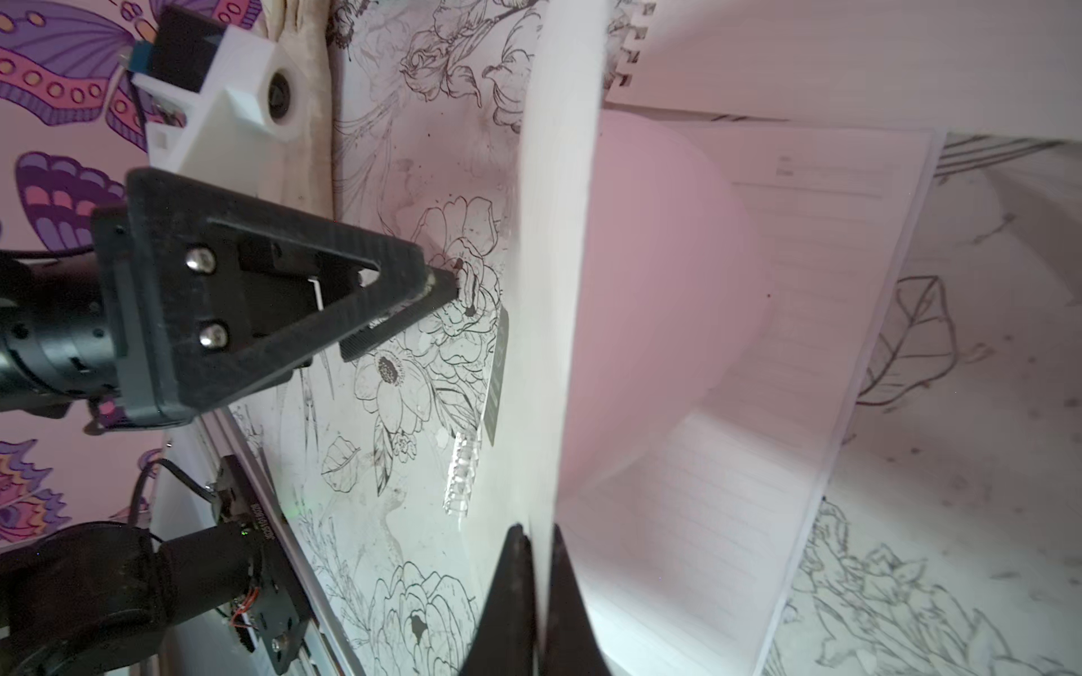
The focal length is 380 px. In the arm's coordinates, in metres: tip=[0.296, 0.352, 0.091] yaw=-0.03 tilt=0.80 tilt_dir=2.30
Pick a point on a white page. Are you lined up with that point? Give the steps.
White page: pixel (685, 536)
Spot straight below the gripper: (646, 474)
Error right in the picture ≈ 0.015 m
Error up in the picture ≈ -0.021 m
Picture right, in the arm's axes = (cos(yaw), sin(yaw)) = (cos(-0.03), sin(-0.03)) = (1.000, -0.030)
Picture up, in the arm's axes = (-sin(yaw), cos(yaw)) = (0.030, 1.000)
Move = error right · picture right + error up · picture up = 0.015 · (1.000, -0.030) + (-0.021) · (0.030, 1.000) = (0.014, -0.021) m
Target = tip + move = (0.296, 0.352) + (0.014, -0.021) = (0.310, 0.331) m
Length of the move = √(0.014² + (-0.021)²) = 0.025 m
Lined up (within 0.02 m)? 0.025 ≥ 0.02, so no
